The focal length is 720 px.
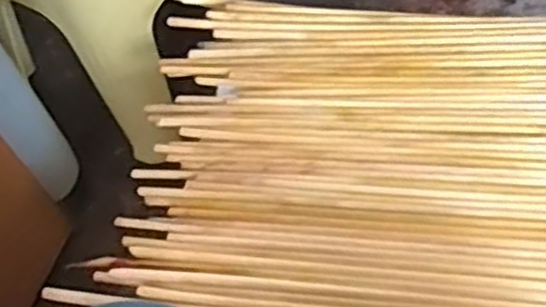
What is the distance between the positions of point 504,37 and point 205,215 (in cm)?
38.4

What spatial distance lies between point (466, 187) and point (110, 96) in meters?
0.479

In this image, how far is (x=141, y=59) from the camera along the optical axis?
95.1cm

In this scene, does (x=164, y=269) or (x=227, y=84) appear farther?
(x=227, y=84)

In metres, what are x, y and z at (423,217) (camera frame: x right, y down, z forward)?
(0.146, 0.063, 0.693)

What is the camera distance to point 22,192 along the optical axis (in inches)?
34.32

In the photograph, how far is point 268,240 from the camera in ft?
2.326

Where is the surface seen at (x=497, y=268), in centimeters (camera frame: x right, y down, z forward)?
(20.6, 10.7, 64.7)

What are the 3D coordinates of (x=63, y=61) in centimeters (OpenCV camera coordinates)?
(-33.0, -15.1, 123.3)

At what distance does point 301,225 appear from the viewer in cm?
71.1

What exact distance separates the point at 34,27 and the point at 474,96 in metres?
0.760

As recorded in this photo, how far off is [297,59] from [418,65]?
137 millimetres

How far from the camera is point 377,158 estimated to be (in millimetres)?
739

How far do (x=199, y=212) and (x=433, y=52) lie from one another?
1.011 ft

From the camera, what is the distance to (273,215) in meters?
0.720

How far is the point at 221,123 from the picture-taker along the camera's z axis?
0.785 meters

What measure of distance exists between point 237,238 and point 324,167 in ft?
0.362

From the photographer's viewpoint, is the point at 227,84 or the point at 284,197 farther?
the point at 227,84

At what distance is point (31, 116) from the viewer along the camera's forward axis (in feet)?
3.090

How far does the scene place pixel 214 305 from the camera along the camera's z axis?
0.681 m
